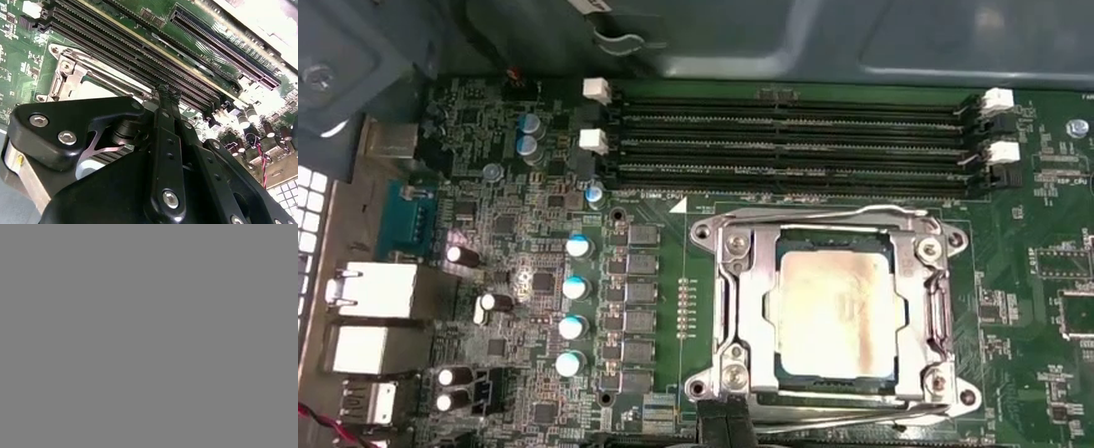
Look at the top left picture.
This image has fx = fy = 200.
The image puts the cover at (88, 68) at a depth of 15.1 centimetres.
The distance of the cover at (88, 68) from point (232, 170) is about 11.8 centimetres.
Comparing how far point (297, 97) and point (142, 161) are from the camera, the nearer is point (142, 161).
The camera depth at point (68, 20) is 13.0 centimetres.
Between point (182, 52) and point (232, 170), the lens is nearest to point (232, 170).
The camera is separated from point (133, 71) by 15.1 centimetres.
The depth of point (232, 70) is 14.6 centimetres.
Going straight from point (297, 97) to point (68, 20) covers 17.6 centimetres.
